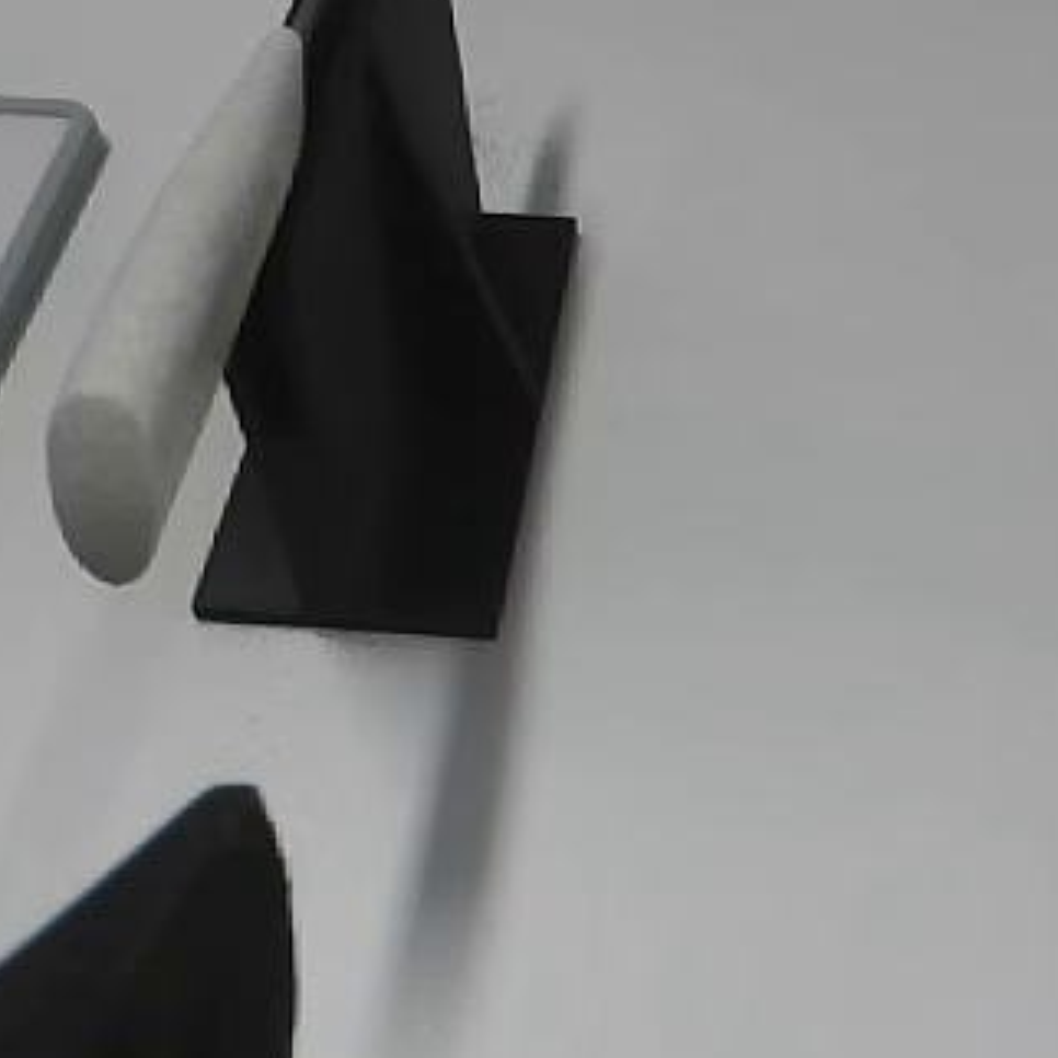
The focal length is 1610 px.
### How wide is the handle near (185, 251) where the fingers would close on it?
2.3 centimeters.

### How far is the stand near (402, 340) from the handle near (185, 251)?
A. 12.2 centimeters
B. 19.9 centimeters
A

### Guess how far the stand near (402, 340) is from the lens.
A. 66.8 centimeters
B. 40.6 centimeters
B

